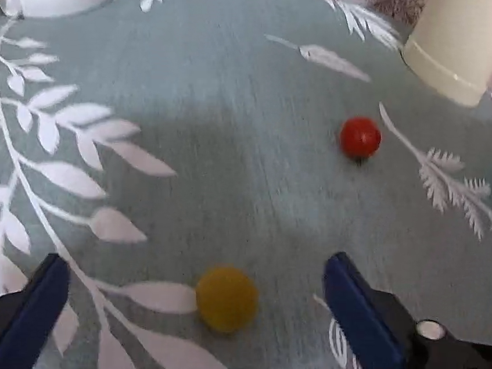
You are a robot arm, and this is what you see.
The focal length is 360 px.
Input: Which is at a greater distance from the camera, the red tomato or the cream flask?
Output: the cream flask
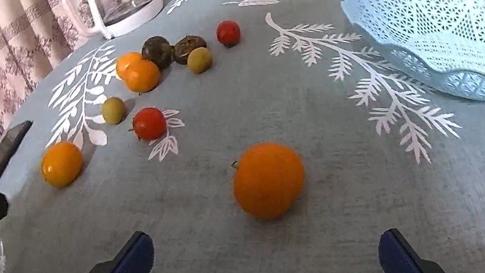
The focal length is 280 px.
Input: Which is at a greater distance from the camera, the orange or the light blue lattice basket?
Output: the light blue lattice basket
